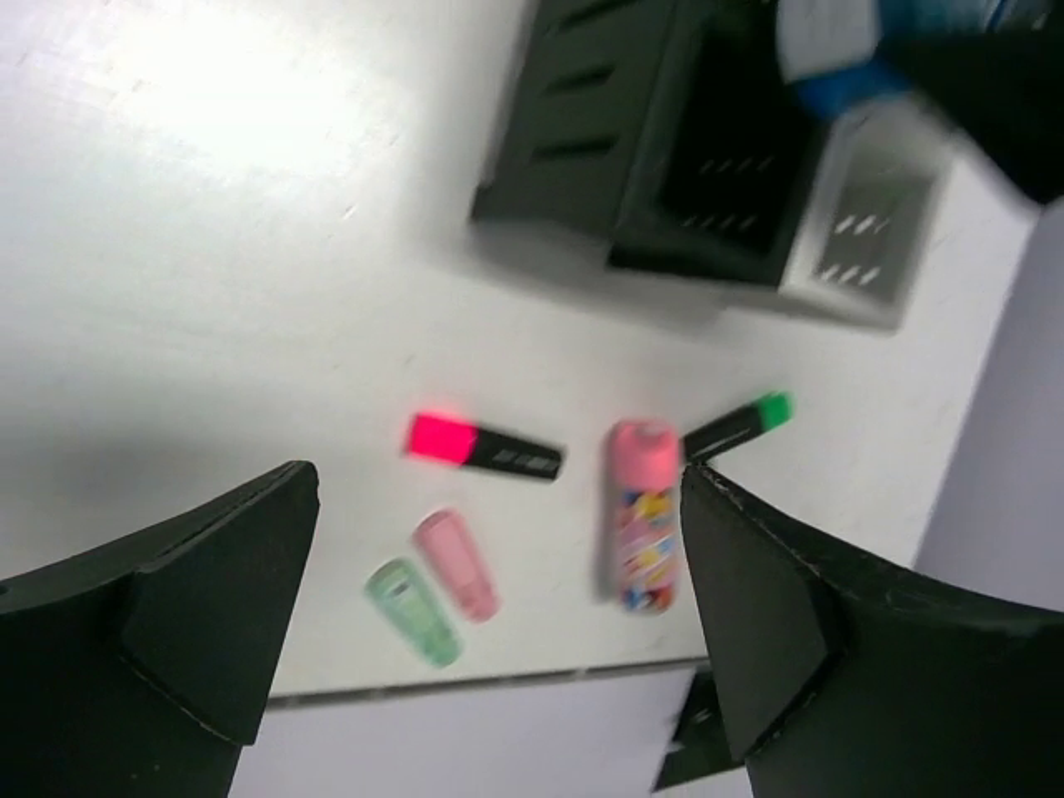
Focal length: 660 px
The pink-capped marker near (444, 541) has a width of 0.03 metres.
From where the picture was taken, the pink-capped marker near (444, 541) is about 0.39 metres away.
